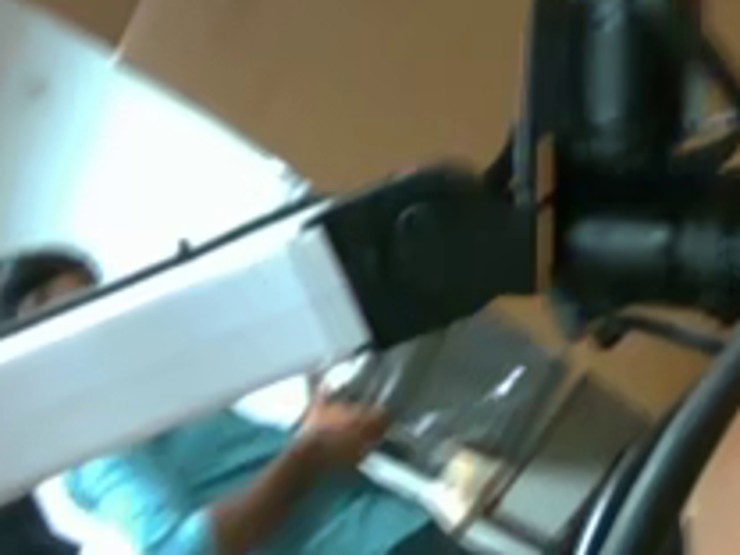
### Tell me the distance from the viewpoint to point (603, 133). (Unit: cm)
approx. 42 centimeters

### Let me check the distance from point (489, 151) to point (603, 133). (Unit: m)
approx. 0.54 meters

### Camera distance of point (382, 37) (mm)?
approx. 946 millimeters

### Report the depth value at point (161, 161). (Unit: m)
approx. 2.62 meters

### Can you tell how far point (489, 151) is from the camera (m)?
approx. 0.95 meters

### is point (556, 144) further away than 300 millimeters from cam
yep

